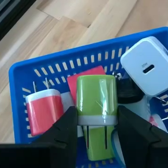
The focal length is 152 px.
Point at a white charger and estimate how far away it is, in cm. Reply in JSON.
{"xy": [150, 68], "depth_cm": 10.4}
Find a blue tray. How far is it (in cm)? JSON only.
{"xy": [23, 76], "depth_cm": 12.9}
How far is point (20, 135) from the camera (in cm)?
10.9
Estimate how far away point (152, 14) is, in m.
0.205
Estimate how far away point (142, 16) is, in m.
0.205
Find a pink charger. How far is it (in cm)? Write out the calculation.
Location: (44, 107)
Edges: (27, 109), (61, 103)
Apparent size = √((61 − 27)² + (109 − 103)²) = 35 px
True size ≈ 2.7 cm
Distance from the camera = focal length × true size / apparent size = 152 × 2.7 / 35 = 11.7 cm
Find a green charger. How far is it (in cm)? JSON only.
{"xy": [95, 103], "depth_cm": 9.5}
